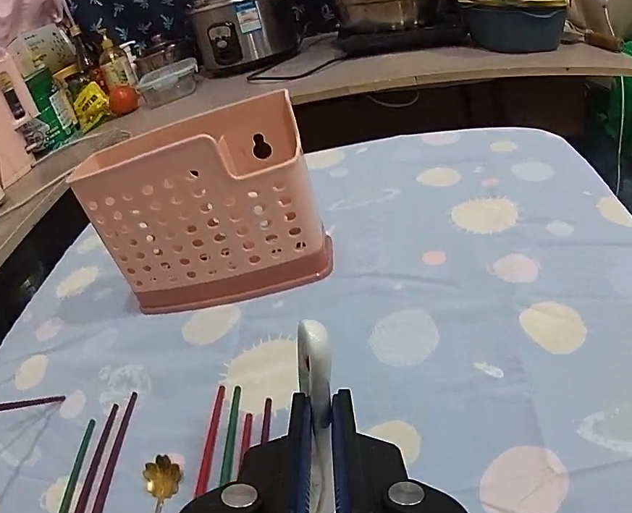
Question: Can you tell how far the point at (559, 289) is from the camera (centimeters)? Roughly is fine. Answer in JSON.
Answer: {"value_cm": 29}

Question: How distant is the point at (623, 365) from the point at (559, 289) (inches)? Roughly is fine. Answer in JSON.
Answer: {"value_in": 3}

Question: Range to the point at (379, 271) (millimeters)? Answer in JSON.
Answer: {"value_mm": 358}

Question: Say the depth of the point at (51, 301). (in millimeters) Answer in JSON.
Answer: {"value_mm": 467}

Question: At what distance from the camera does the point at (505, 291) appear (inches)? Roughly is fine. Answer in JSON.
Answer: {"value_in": 12}

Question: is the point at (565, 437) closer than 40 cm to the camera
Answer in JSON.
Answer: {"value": true}

